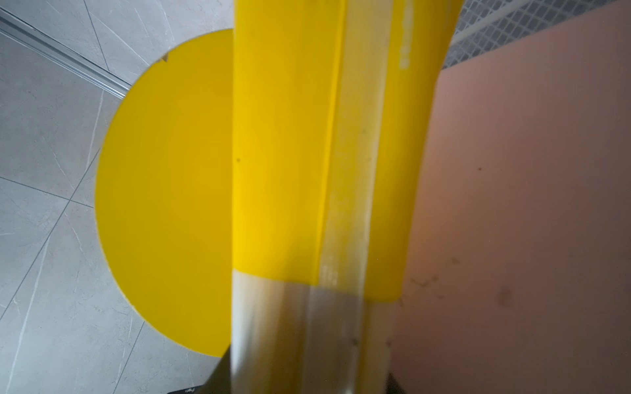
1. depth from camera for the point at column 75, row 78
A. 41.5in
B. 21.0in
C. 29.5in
B
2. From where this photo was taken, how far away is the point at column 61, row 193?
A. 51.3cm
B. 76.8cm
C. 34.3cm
A
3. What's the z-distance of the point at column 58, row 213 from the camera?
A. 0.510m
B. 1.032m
A
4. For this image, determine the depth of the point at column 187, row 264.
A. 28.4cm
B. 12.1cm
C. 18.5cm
B
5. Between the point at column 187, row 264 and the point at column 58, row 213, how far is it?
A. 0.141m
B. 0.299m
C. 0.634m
C
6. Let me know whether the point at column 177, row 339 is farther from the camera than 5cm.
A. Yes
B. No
A
